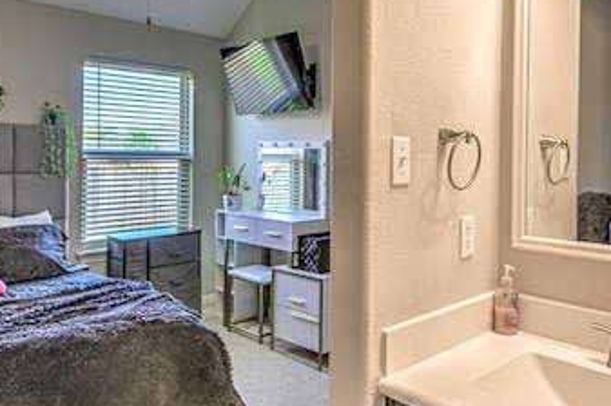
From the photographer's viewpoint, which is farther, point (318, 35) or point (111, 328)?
point (318, 35)

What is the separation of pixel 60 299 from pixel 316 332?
60.5 inches

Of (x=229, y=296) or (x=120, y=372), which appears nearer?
(x=120, y=372)

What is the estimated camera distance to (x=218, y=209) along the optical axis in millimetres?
4956

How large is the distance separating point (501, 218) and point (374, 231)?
1.96ft

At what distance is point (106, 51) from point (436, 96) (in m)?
3.63

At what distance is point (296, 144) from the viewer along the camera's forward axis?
420 cm

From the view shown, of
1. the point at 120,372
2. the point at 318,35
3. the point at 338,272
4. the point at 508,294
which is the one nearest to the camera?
the point at 338,272

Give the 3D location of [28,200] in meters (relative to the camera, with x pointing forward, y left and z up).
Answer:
(3.96, 1.98, 0.04)

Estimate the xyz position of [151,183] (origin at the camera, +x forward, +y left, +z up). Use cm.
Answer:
(464, 131, 18)

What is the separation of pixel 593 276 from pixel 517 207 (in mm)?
286

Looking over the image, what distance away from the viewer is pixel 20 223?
145 inches

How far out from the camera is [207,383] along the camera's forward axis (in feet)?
7.88

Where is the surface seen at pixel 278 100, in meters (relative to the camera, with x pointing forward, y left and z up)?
(4.26, 0.21, 0.85)

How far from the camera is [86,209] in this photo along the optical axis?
4305 mm

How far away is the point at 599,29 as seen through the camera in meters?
1.46

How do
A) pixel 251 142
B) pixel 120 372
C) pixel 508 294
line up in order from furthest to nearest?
pixel 251 142 > pixel 120 372 > pixel 508 294

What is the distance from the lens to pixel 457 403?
1.14 m

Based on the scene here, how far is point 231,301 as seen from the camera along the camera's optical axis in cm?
449

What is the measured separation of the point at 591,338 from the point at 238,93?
149 inches

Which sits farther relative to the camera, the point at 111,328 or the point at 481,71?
the point at 111,328

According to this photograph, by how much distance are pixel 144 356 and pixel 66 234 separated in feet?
7.27

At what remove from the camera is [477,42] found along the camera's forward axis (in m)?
1.48
